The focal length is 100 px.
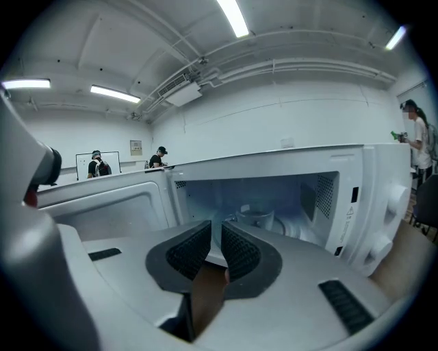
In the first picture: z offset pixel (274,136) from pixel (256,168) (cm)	176
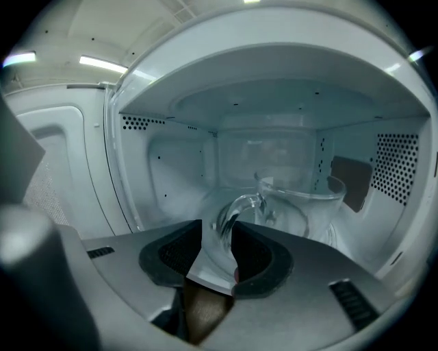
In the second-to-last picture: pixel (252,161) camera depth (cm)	13
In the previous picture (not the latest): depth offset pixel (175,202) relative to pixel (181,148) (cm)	-276
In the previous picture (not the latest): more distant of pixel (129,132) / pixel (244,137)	pixel (129,132)
